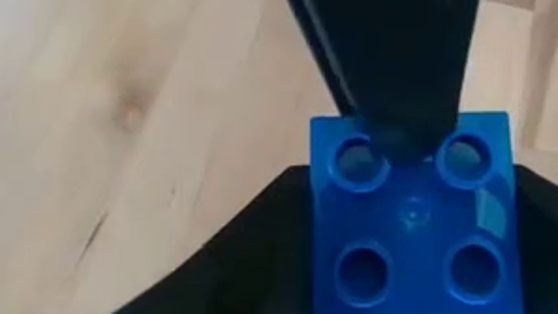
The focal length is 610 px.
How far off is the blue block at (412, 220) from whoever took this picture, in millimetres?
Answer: 94 millimeters
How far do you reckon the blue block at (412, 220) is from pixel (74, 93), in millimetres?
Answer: 373 millimeters
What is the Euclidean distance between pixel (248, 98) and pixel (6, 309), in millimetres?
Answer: 186 millimeters
